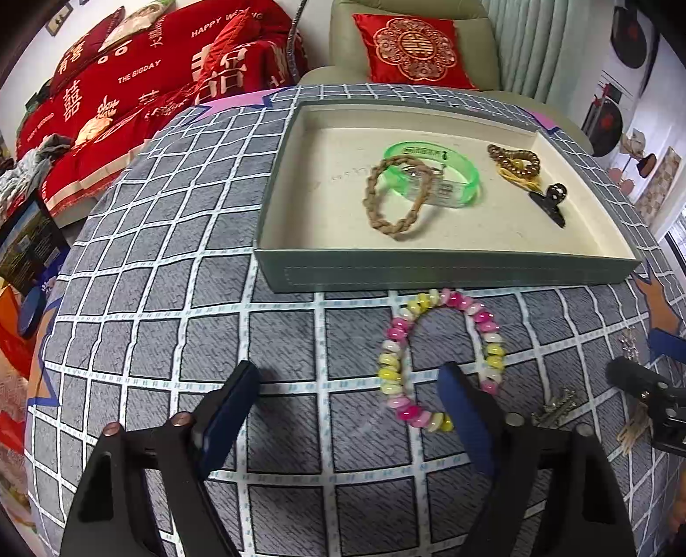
(1) Quick one: the point at (321, 164) or the point at (361, 392), which is farther out from the camera?
(A) the point at (361, 392) (B) the point at (321, 164)
Solution: (B)
(2) Can you tell how far the point at (505, 107) is from the camera?
(A) 60.5 cm (B) 38.3 cm
Solution: (B)
(3) Find the distance between the point at (464, 101) and the camera.
(A) 35.7 cm (B) 78.1 cm
Solution: (A)
(4) Say how far the point at (448, 449) is from the point at (505, 374).
(A) 1.8 cm (B) 2.5 cm (C) 4.9 cm (D) 3.5 cm
Solution: (C)
(5) Can you estimate how far the point at (321, 164) is from the point at (464, 101)?
(A) 49.5 cm (B) 72.2 cm (C) 34.0 cm (D) 105.2 cm
Solution: (C)
